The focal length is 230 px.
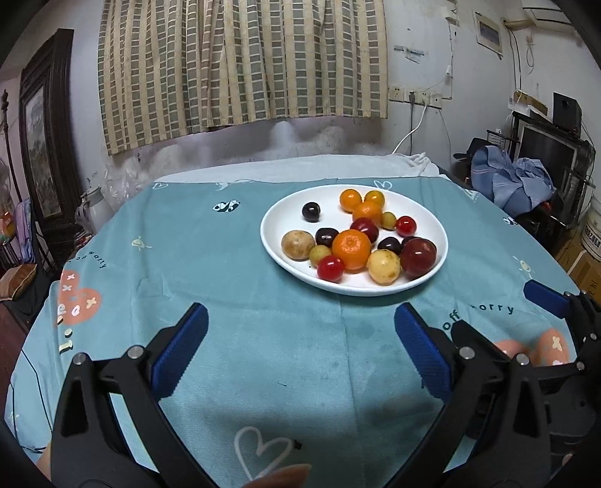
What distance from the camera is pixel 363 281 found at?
25.0 centimetres

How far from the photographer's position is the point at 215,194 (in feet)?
1.550

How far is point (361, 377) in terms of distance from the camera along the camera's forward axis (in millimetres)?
164

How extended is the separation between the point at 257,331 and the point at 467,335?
0.589 ft

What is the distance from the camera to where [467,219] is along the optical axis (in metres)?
0.322

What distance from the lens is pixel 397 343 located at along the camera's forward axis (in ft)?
0.609

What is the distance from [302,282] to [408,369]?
14.9 centimetres

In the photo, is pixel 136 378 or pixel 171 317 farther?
pixel 171 317

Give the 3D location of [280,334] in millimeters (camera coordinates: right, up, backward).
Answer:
(-19, -92, -205)

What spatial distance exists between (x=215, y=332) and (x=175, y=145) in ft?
3.710

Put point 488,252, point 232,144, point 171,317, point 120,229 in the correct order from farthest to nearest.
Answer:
1. point 232,144
2. point 120,229
3. point 488,252
4. point 171,317

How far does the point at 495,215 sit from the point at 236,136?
1086 mm

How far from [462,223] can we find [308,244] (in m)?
0.269

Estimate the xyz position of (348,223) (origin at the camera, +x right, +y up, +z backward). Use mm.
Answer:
(76, 23, -356)

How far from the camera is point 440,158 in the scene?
1120 millimetres

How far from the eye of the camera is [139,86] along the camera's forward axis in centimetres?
74.1

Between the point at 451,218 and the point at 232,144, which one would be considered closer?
the point at 451,218

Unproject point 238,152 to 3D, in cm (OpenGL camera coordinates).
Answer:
(-30.8, 42.9, -107.4)

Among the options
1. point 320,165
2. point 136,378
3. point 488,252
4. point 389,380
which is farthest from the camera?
point 320,165

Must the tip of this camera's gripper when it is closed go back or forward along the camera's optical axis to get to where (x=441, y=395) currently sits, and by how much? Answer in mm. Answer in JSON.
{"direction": "back", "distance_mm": 76}

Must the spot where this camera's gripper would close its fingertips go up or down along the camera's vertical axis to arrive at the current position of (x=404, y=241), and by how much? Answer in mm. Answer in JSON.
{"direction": "up", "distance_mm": 30}

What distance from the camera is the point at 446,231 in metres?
0.315

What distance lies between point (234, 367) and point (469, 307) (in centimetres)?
24.8

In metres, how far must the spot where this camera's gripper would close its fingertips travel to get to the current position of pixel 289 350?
0.090

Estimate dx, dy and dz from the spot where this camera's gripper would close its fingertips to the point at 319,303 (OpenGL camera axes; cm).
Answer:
(2.0, -3.3, -10.4)

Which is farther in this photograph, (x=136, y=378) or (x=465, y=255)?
(x=465, y=255)

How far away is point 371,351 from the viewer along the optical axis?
0.599ft
